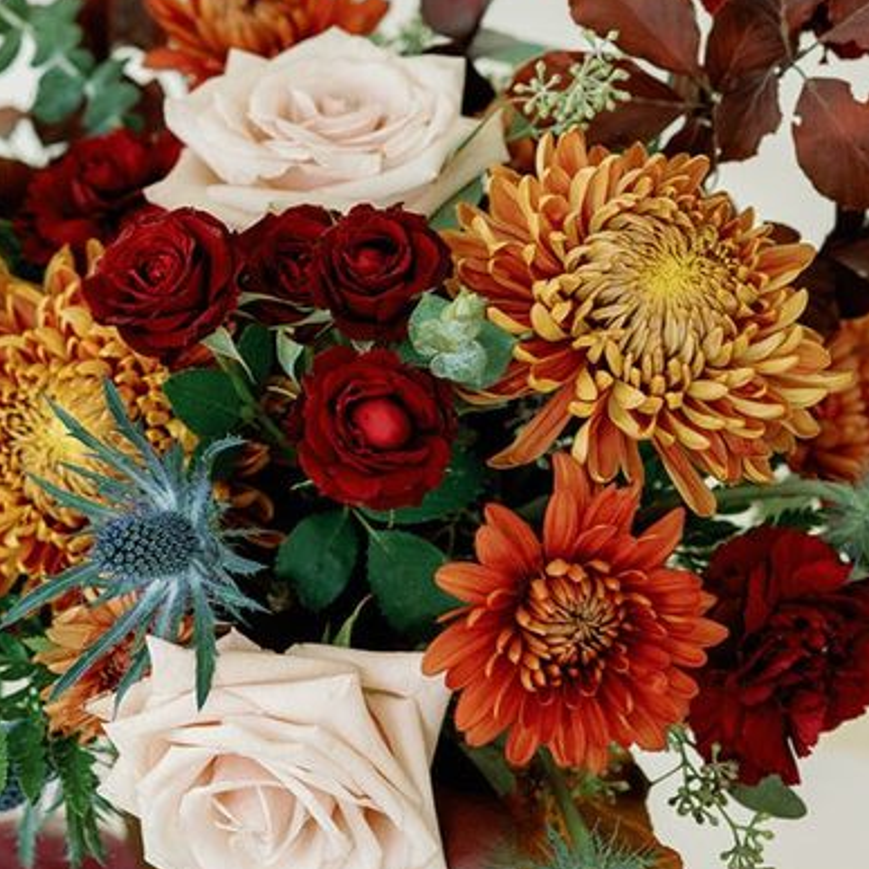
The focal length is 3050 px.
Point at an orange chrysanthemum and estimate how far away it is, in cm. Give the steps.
Pixel: (645, 315)
Edges: (492, 176), (784, 450)
Size in pixels = sqrt((784 - 492)^2 + (450 - 176)^2) = 400 px
Physical size: about 9.8 cm
Depth = focal length * physical size / size in pixels = 3050 * 9.8 / 400 = 74.7 cm
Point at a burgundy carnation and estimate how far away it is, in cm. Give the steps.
Pixel: (789, 650)
Edges: (751, 782), (820, 537)
Size in pixels = sqrt((820 - 751)^2 + (782 - 537)^2) = 255 px
Physical size: about 6.4 cm
Depth = focal length * physical size / size in pixels = 3050 * 6.4 / 255 = 76.5 cm
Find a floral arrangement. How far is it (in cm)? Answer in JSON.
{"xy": [333, 414], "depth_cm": 74.5}
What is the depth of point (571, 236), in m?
0.745
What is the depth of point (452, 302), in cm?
76.9
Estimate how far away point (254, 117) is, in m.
0.828
